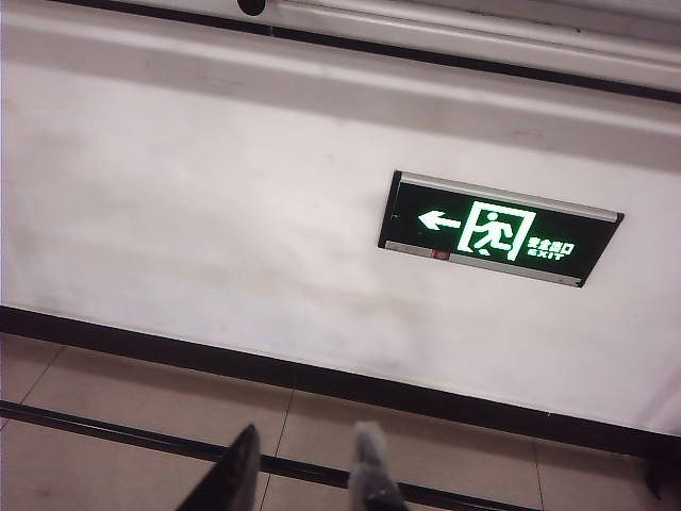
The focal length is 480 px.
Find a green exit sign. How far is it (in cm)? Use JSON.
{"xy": [438, 218], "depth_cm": 82.6}
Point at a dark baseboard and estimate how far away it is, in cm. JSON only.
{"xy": [154, 348], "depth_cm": 117.5}
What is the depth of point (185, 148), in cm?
82.3
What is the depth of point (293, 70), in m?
0.713
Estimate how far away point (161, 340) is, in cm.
115.2
